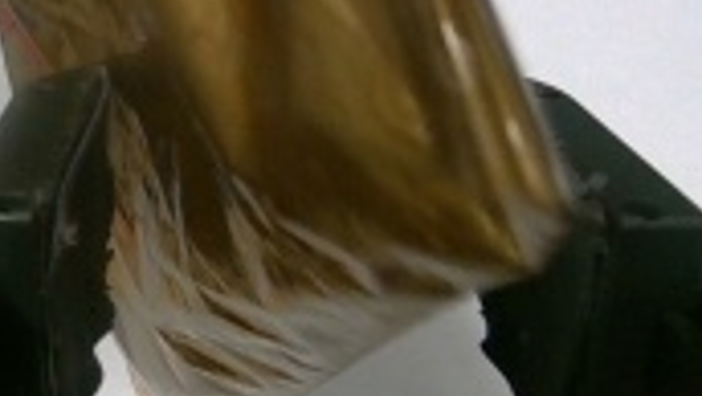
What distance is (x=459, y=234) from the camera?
6.6 centimetres

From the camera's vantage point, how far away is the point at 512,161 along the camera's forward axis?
2.48 inches

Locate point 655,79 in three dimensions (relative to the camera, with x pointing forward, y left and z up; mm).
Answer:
(362, -114, 46)

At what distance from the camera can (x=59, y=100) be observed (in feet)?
0.287

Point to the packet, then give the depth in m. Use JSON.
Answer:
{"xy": [251, 18], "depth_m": 0.073}

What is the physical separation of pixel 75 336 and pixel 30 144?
18 mm

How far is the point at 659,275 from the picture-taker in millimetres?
78

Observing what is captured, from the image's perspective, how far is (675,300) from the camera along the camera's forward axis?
3.11 inches

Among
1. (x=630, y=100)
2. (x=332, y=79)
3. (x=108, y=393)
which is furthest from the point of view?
(x=630, y=100)

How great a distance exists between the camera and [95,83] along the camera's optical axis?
0.093 m

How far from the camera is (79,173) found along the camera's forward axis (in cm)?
8.1

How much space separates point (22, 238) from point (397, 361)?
231 mm

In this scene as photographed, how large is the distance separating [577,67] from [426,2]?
312 mm

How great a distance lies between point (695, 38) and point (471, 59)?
34.2 cm

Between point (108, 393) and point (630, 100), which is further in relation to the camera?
point (630, 100)

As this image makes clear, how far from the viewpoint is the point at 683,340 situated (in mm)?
78

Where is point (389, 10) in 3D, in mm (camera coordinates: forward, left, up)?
(65, -3, 14)
